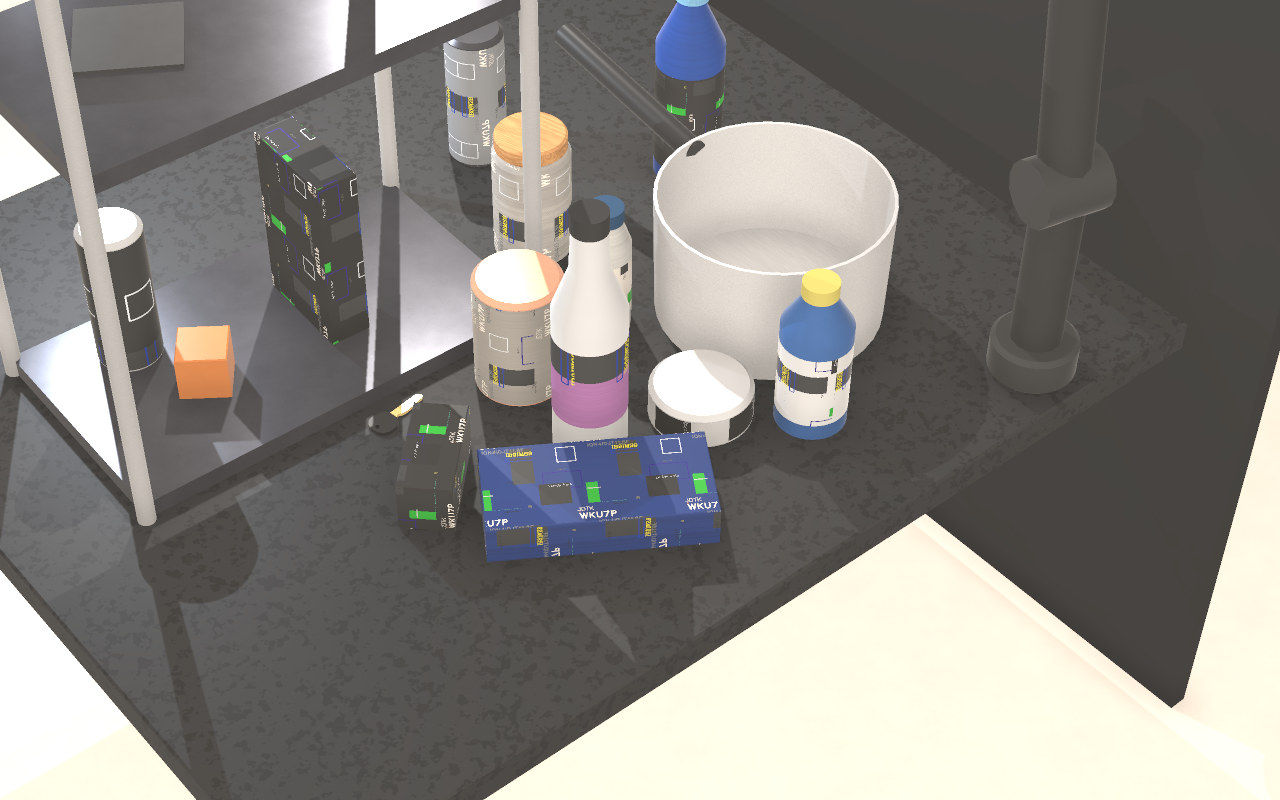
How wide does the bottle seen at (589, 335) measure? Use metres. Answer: about 0.06 metres
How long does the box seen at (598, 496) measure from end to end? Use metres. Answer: about 0.18 metres
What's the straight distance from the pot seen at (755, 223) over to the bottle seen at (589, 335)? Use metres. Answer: about 0.35 metres
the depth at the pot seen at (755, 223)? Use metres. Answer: about 2.02 metres
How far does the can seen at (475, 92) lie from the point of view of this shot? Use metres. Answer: about 2.03 metres
